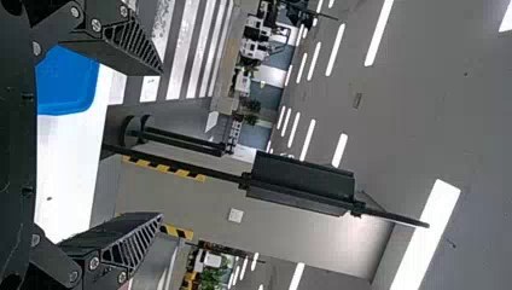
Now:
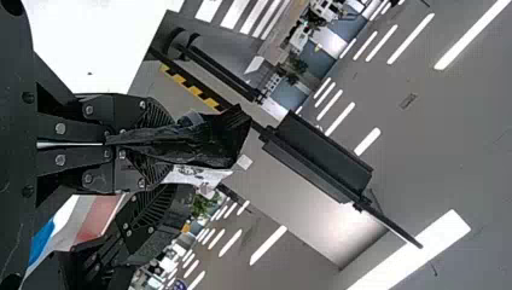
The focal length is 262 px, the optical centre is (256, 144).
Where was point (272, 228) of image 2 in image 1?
[291, 270]
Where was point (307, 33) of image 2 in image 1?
[247, 76]
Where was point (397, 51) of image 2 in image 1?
[330, 62]
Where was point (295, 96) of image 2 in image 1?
[260, 133]
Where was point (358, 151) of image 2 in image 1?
[336, 161]
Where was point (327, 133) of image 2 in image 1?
[302, 156]
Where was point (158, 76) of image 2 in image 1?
[123, 167]
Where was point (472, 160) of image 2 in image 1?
[431, 129]
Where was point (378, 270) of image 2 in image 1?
[404, 265]
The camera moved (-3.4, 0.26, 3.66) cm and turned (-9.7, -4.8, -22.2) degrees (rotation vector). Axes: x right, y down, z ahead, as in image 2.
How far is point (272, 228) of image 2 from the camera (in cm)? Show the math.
In image 1: (291, 270)
Lens distortion: small
With the camera's turn undone = (291, 270) rotated by (9.7, 4.8, 22.2) degrees = (271, 228)
Parallax in x = 271 - 272 = -1 px, too small to triangulate
Depth by eye ~ 530.9 cm
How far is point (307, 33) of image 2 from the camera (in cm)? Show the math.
In image 1: (247, 76)
Lens distortion: small
With the camera's turn undone = (247, 76) rotated by (9.7, 4.8, 22.2) degrees = (306, 33)
Parallax in x = 306 - 307 = -1 px, too small to triangulate
Depth by eye ~ 881.6 cm
